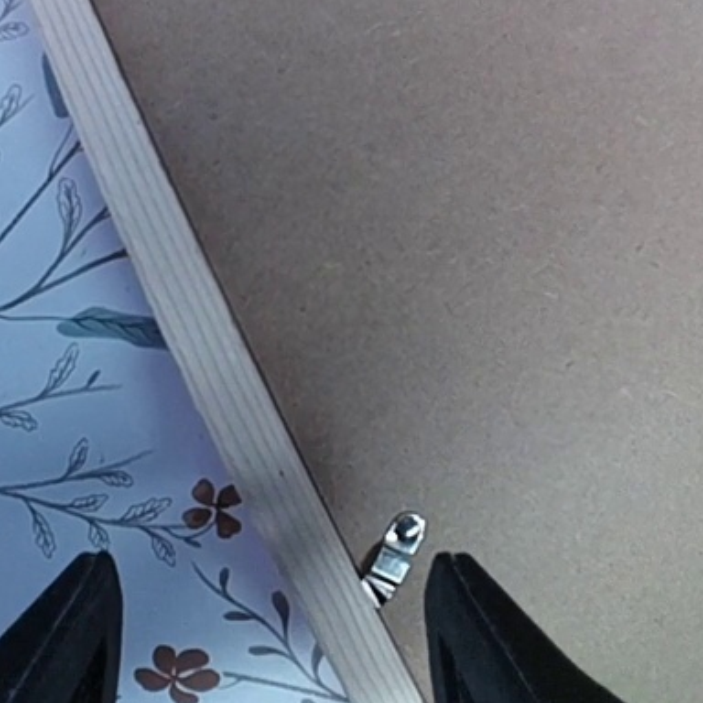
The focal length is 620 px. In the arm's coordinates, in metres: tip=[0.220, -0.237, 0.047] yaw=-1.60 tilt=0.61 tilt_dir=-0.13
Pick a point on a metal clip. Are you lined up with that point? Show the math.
Metal clip: at (385, 566)
Spot straight below the gripper: (263, 533)
Error right in the picture: about 0.028 m
Error up in the picture: about -0.010 m
Picture right, in the arm's axes = (cos(yaw), sin(yaw)) = (cos(-1.60), sin(-1.60)) = (-0.029, -1.000)
Picture up, in the arm's axes = (-sin(yaw), cos(yaw)) = (1.000, -0.029)
Move = error right * picture right + error up * picture up = 0.028 * (-0.029, -1.000) + (-0.010) * (1.000, -0.029) = (-0.011, -0.028) m
Goal = tip + move = (0.220, -0.237) + (-0.011, -0.028) = (0.209, -0.265) m
Distance to move = sqrt((-0.011)^2 + (-0.028)^2) = 0.030 m
Lined up (within 0.02 m)? 0.030 >= 0.02, so no
